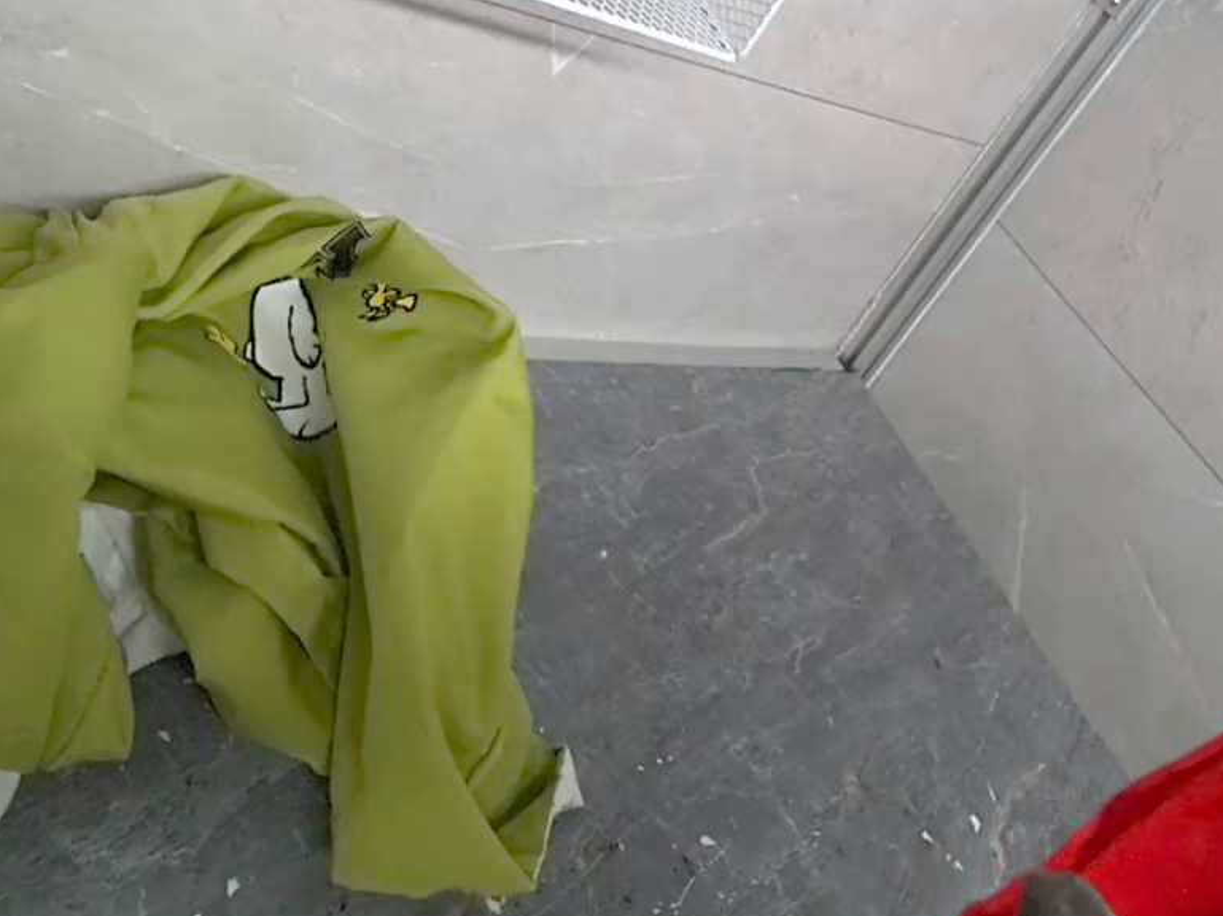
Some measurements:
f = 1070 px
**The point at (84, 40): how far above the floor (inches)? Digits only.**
5.9

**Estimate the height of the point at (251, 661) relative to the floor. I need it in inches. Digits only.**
2.8

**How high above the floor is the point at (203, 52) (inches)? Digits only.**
6.2

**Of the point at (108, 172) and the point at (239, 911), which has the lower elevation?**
point at (239, 911)

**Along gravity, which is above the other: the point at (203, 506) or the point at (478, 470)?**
point at (478, 470)

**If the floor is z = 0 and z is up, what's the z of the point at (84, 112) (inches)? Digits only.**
4.4

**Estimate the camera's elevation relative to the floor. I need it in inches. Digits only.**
18.5

